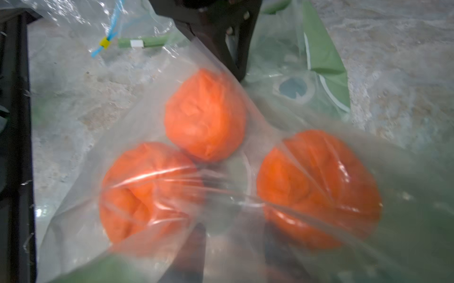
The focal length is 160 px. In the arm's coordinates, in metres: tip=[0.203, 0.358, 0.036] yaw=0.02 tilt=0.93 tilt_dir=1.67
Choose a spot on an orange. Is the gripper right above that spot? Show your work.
Orange: at (205, 109)
Where the gripper would land: (236, 229)
Offset right in the image ≈ -0.021 m
Offset up in the image ≈ 0.079 m
Image right, in the arm's axes = (cos(yaw), sin(yaw)) = (cos(0.02), sin(0.02)) = (1.000, 0.020)
Image up, in the arm's axes = (-sin(yaw), cos(yaw)) = (-0.020, 1.000)
Move = offset right · image right + offset up · image up = -0.021 · (1.000, 0.020) + 0.079 · (-0.020, 1.000) = (-0.023, 0.079) m
New position = tip + move = (0.203, 0.358) + (-0.023, 0.079) = (0.180, 0.437) m
Distance to move = √((-0.023)² + 0.079²) = 0.082 m
Lined up (within 0.02 m)? 0.082 ≥ 0.02, so no
